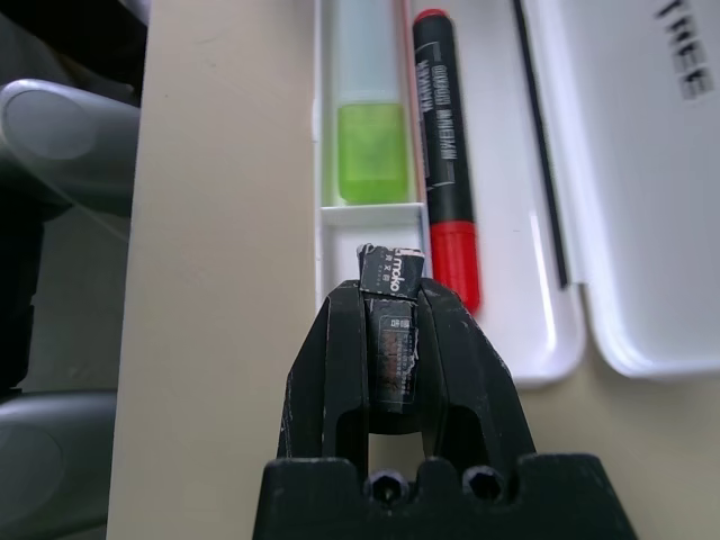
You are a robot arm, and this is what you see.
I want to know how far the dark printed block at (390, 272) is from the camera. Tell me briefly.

The dark printed block at (390, 272) sits 11.2 centimeters from the camera.

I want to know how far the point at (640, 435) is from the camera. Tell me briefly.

The point at (640, 435) sits 14.5 centimeters from the camera.

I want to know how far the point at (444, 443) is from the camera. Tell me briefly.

The point at (444, 443) sits 8.3 centimeters from the camera.

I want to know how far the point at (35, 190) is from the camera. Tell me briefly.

The point at (35, 190) sits 33.4 centimeters from the camera.

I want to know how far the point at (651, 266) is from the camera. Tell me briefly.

The point at (651, 266) sits 12.3 centimeters from the camera.

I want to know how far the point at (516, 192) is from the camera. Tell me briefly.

The point at (516, 192) sits 16.5 centimeters from the camera.

